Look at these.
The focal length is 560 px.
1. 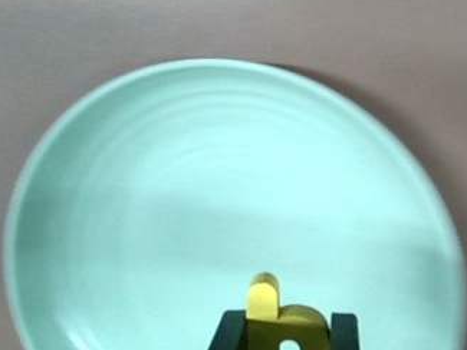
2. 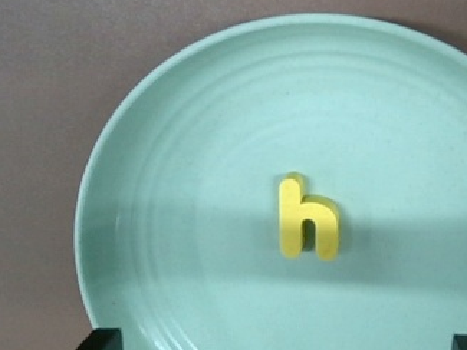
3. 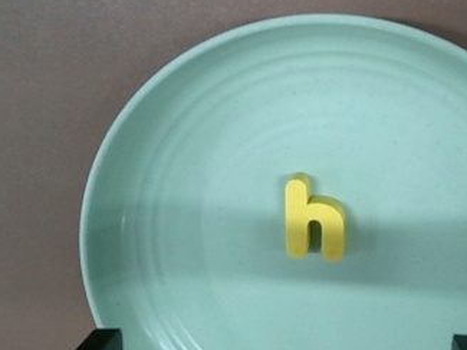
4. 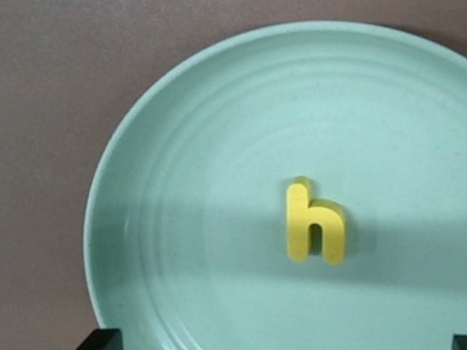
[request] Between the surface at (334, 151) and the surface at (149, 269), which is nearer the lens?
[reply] surface at (334, 151)
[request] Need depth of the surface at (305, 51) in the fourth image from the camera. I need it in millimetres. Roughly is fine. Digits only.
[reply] 202
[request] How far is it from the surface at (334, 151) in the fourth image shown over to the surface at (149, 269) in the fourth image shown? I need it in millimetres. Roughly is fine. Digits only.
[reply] 98
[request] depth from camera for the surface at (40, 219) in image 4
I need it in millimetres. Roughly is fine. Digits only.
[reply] 277
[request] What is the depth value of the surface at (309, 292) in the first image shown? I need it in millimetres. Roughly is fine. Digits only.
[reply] 253
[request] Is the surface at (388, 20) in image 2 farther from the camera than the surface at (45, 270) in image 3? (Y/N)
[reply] N.
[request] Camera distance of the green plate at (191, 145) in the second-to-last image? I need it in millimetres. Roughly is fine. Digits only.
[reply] 230
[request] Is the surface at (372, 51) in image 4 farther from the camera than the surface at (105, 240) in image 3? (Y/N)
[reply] N.
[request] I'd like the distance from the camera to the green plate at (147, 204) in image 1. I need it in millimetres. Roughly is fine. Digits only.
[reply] 268
